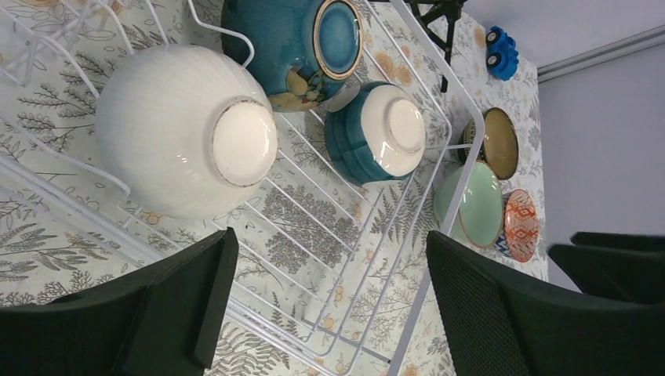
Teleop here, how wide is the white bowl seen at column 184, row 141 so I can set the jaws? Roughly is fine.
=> approx. 10 cm
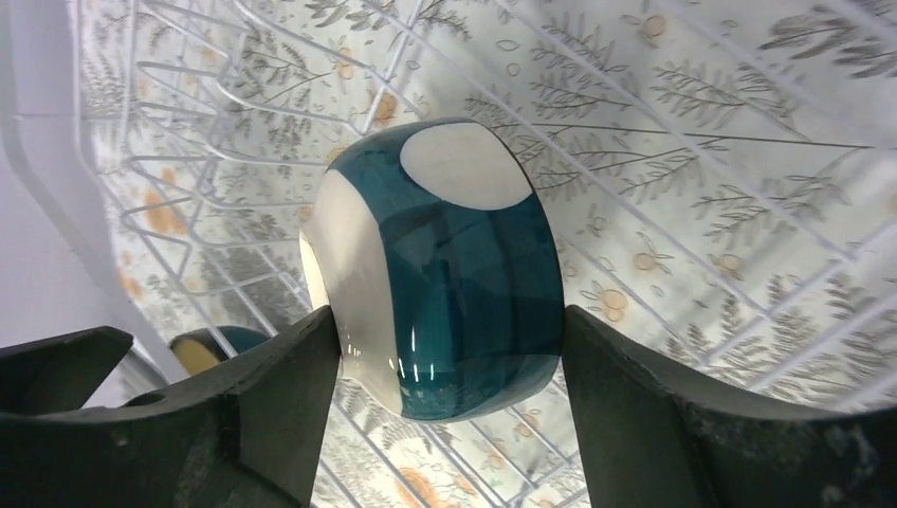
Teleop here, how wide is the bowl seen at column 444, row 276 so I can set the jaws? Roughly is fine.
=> approx. 7 cm
